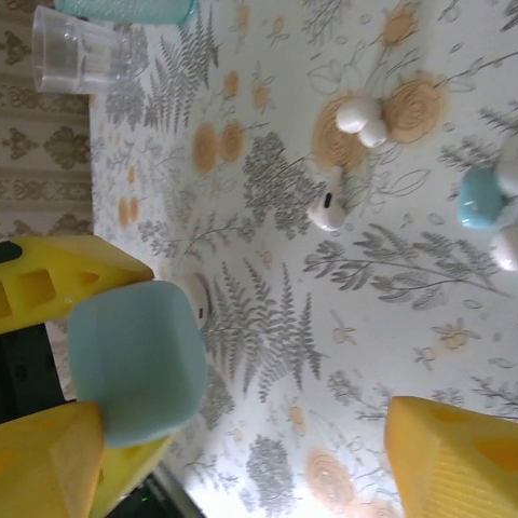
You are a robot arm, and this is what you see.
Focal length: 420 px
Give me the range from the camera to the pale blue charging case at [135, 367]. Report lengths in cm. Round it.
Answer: 10 cm
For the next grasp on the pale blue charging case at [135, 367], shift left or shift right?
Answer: left
